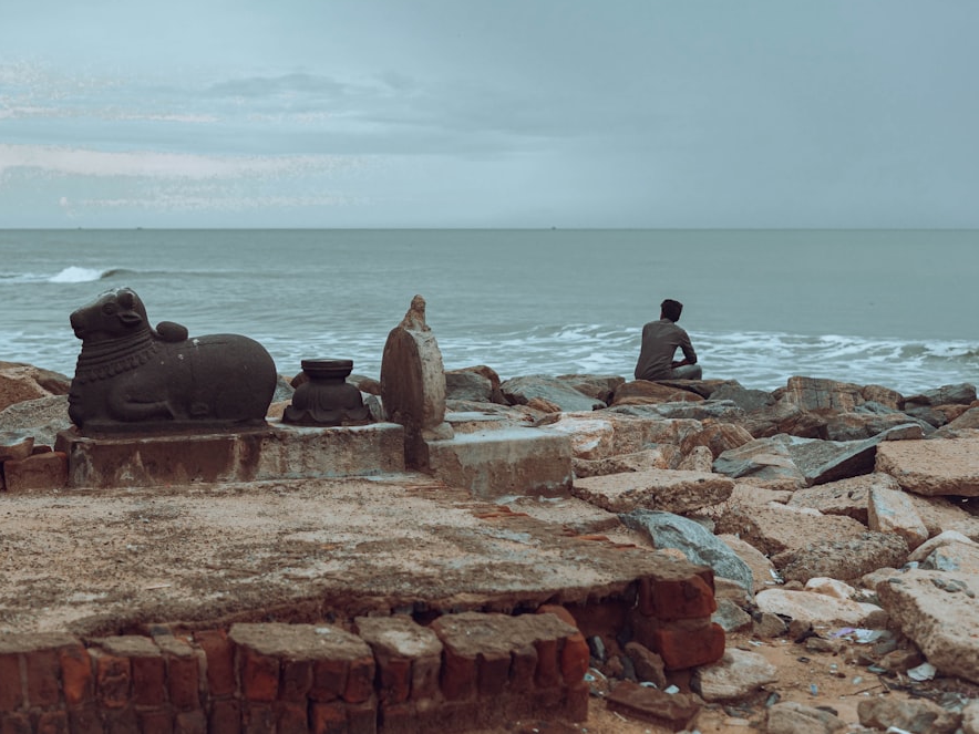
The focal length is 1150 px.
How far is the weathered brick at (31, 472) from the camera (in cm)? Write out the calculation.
Endpoints: (3, 477), (67, 469)
Actual size ≈ 31.8 cm
Size in pixels = √((67 − 3)² + (477 − 469)²) = 64 px
Depth = focal length × actual size ÷ size in pixels = 1150 × 31.8 ÷ 64 = 571.4 cm
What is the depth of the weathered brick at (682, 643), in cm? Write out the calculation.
Endpoints: (650, 648), (725, 635)
Actual size ≈ 28.3 cm
Size in pixels = √((725 − 650)² + (648 − 635)²) = 76 px
Depth = focal length × actual size ÷ size in pixels = 1150 × 28.3 ÷ 76 = 428.2 cm
